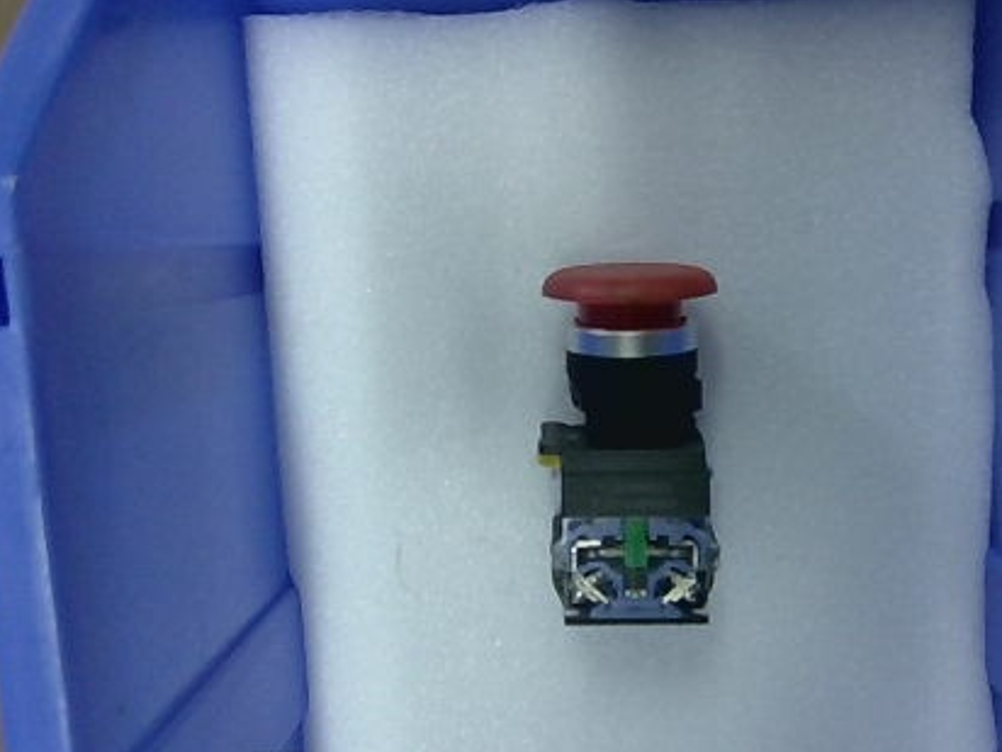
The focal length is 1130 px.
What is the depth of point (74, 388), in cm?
18.1
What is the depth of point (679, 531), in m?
0.245
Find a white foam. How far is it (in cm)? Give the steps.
Pixel: (390, 271)
Edges: (288, 504), (987, 465)
Size in the image = sqrt((987 - 288)**2 + (504 - 465)**2) = 700 px
Real size ~ 17.0 cm
Depth = focal length * real size / size in the image = 1130 * 17.0 / 700 = 27.4 cm
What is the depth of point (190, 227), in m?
0.230
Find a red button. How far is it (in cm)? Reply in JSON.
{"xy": [628, 495], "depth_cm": 24.4}
